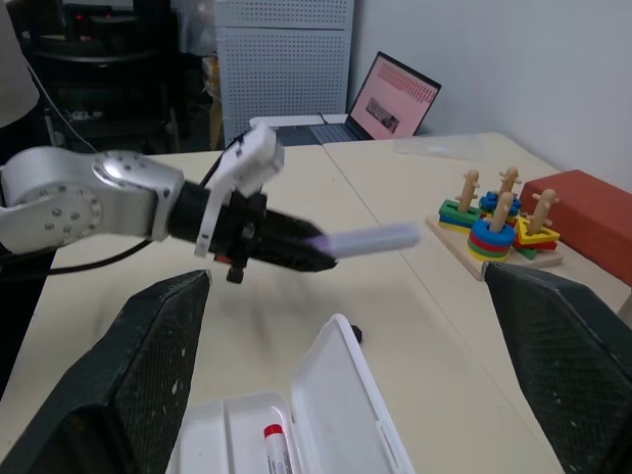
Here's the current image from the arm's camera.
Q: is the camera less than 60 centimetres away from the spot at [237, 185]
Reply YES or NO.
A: YES
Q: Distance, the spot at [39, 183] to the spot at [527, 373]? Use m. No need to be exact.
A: 0.29 metres
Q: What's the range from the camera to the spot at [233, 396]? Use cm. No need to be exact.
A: 33 centimetres
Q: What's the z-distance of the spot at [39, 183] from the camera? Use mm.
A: 252 millimetres
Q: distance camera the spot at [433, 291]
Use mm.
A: 475 millimetres
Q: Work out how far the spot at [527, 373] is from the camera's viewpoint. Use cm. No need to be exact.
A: 8 centimetres
